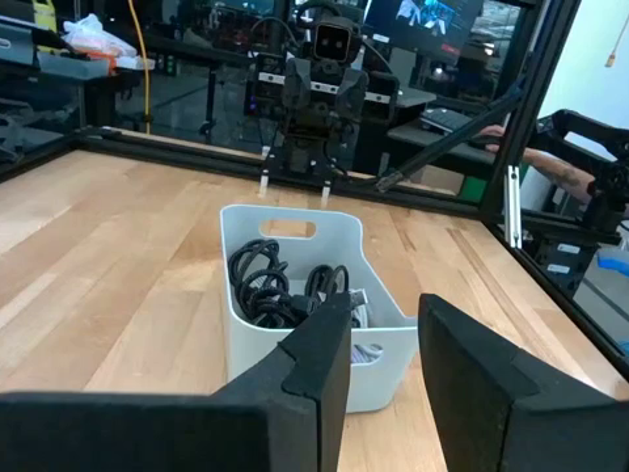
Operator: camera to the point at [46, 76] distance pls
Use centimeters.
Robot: about 174.5 centimetres
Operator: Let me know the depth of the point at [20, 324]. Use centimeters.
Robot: about 34.0 centimetres
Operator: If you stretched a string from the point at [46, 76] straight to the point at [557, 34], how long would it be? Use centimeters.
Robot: about 184.3 centimetres
